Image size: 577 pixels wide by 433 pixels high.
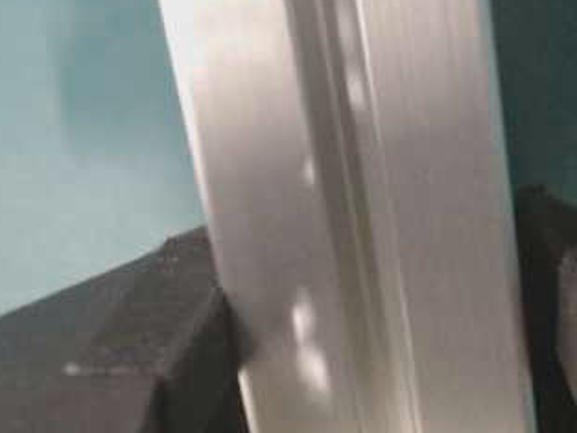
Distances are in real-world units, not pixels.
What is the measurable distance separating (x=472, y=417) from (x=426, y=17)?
1.67 inches

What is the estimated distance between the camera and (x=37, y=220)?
0.17m

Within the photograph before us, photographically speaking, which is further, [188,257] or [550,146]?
[550,146]

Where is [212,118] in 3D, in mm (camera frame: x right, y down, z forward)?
(-7, -10, 119)

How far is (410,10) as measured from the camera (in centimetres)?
11.3

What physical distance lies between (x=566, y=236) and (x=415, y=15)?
3.2cm

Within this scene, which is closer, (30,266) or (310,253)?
(310,253)

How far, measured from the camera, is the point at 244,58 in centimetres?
11.6

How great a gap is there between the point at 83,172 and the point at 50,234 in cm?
1.1

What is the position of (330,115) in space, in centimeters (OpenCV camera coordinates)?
(0.4, -1.0, 12.0)

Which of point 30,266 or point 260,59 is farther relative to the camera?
point 30,266

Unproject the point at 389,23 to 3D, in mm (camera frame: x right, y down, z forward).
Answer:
(10, -18, 114)

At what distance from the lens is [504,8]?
0.506 ft

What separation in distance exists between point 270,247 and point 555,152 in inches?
2.18

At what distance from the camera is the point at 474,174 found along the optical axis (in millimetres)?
117

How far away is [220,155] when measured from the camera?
12.0cm

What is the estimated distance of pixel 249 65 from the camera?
0.382ft

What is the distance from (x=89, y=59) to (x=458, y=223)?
0.218 ft

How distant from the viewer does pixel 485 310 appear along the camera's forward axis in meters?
0.12

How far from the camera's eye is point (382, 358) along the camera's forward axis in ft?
0.42
